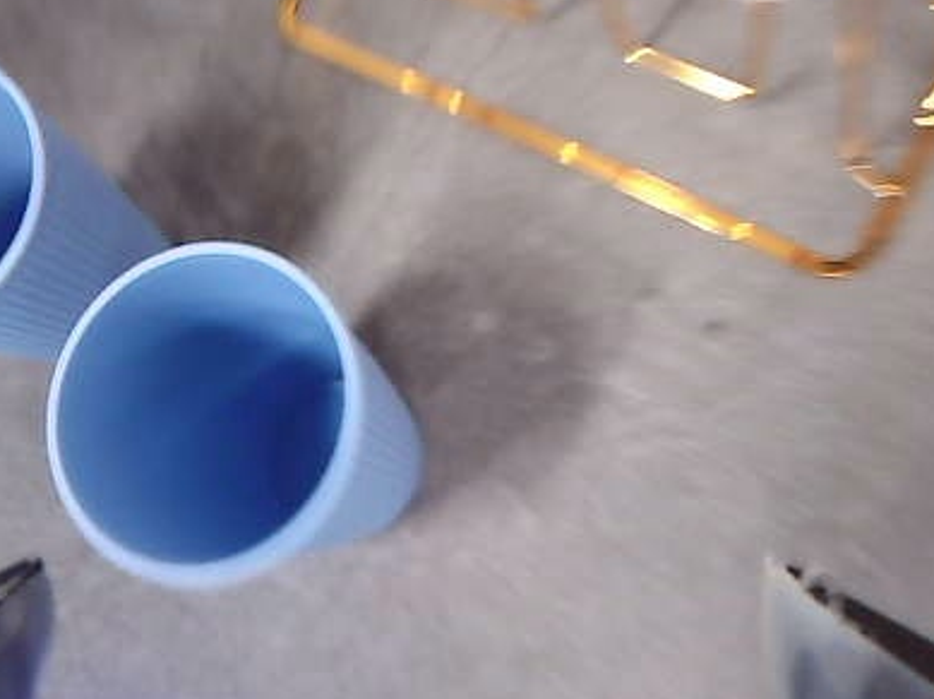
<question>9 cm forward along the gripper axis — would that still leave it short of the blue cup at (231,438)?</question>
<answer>Yes</answer>
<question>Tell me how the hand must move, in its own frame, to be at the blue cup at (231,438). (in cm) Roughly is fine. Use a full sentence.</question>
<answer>You'd move 6 cm to the left, 7 cm down and 21 cm forward.</answer>
